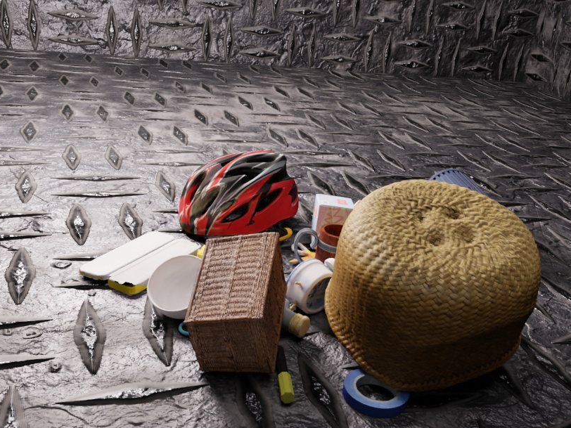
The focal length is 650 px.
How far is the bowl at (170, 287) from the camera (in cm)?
104.2
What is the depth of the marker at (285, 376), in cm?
93.0
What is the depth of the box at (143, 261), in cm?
117.5
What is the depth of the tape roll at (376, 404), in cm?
92.2
